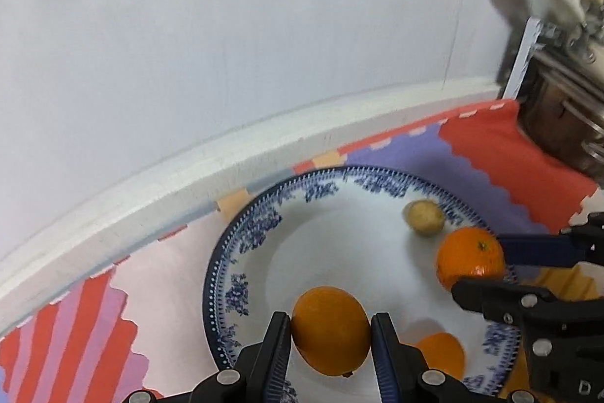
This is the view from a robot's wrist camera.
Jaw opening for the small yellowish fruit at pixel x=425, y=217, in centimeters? 3 centimeters
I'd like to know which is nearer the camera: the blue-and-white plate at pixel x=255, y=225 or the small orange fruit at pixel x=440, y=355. The small orange fruit
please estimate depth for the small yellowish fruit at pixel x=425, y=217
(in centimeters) 21 centimeters
